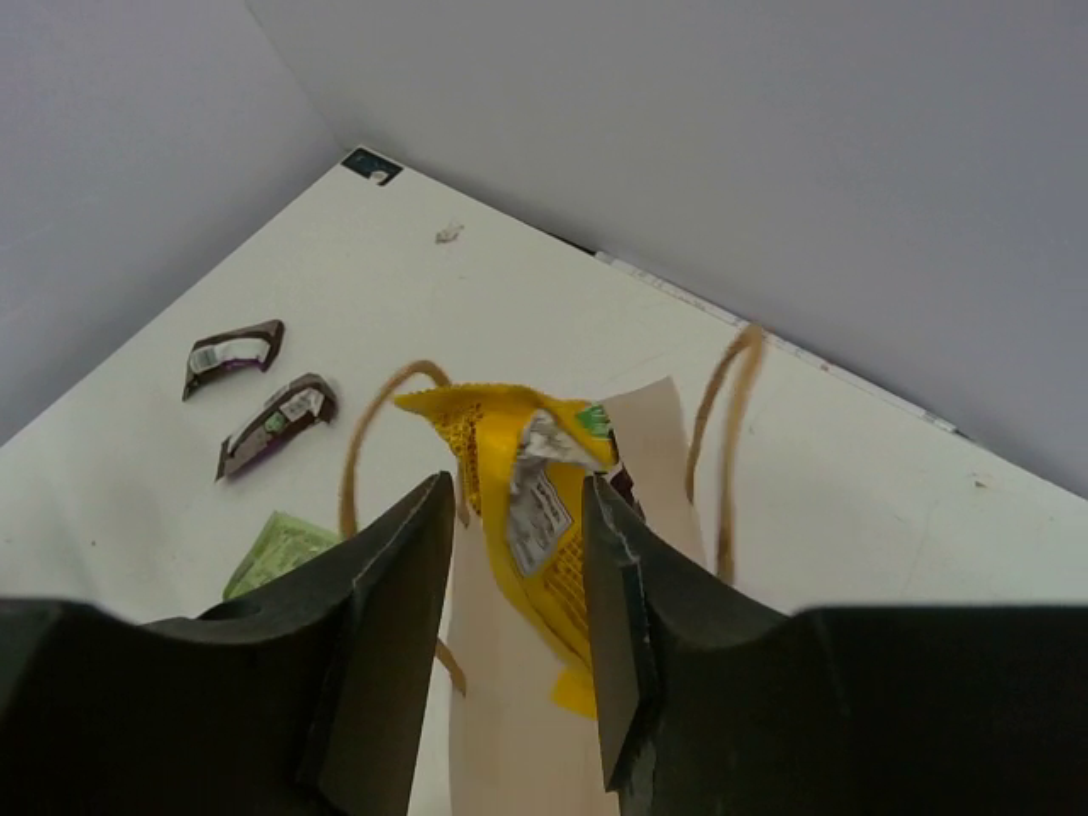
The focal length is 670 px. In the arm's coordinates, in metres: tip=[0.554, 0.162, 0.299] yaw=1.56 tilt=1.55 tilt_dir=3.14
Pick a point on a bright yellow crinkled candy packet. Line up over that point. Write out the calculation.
Bright yellow crinkled candy packet: pixel (495, 427)
Where the gripper would land: (549, 542)
Gap right in the image ≈ -0.009 m
Gap up in the image ≈ 0.025 m
Image right, in the arm's axes = (cos(yaw), sin(yaw)) = (cos(1.56), sin(1.56)) = (0.011, 1.000)
Image up, in the arm's axes = (-sin(yaw), cos(yaw)) = (-1.000, 0.011)
Move = gap right × image right + gap up × image up = -0.009 × (0.011, 1.000) + 0.025 × (-1.000, 0.011) = (-0.025, -0.009) m
New position = tip + move = (0.554, 0.162) + (-0.025, -0.009) = (0.529, 0.153) m
Length of the move = √((-0.025)² + (-0.009)²) = 0.027 m
Lined up before moving (within 0.02 m)? 0.027 ≥ 0.02, so no
